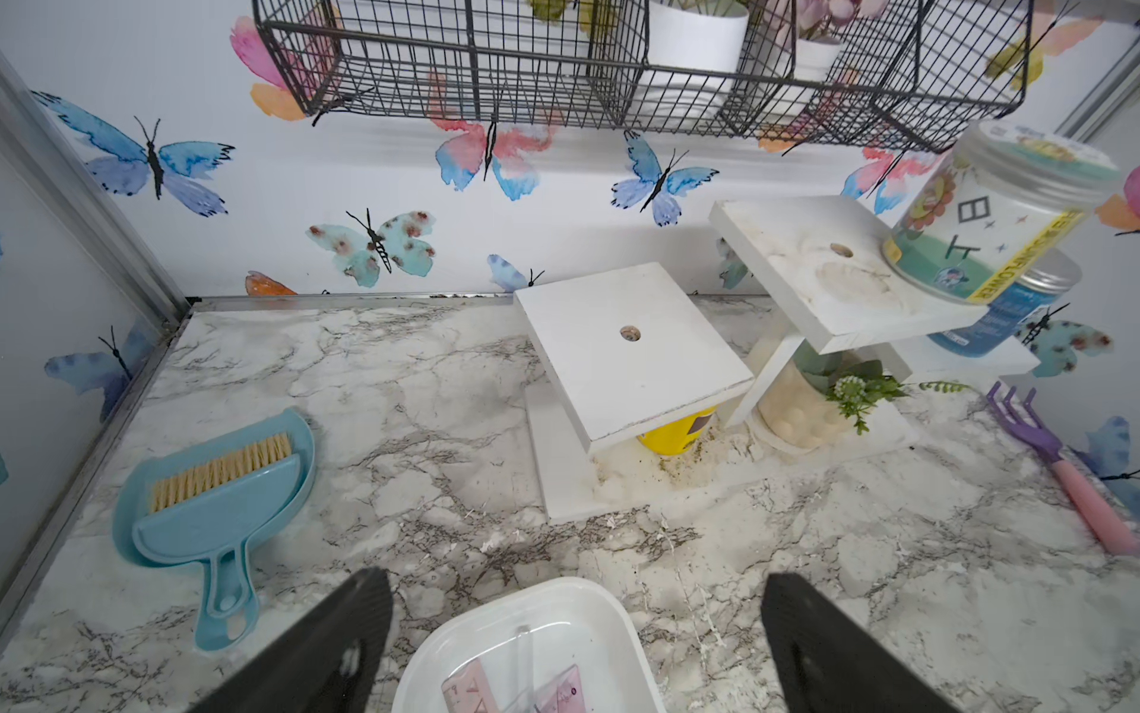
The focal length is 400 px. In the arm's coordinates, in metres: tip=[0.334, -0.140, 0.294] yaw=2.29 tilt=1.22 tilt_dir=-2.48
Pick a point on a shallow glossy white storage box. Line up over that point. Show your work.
Shallow glossy white storage box: at (556, 586)
Spot straight below the gripper: (525, 704)
Offset right in the image ≈ 0.016 m
Offset up in the image ≈ 0.061 m
Image right, in the arm's axes = (cos(yaw), sin(yaw)) = (cos(2.29), sin(2.29)) = (-0.659, 0.752)
Image up, in the arm's axes = (-sin(yaw), cos(yaw)) = (-0.752, -0.659)
Move = offset right × image right + offset up × image up = 0.016 × (-0.659, 0.752) + 0.061 × (-0.752, -0.659) = (-0.056, -0.028) m
Goal = tip + move = (0.334, -0.140) + (-0.056, -0.028) = (0.278, -0.168) m
Length of the move = √((-0.056)² + (-0.028)²) = 0.063 m
Lined up to begin with (within 0.02 m)? 0.063 ≥ 0.02, so no
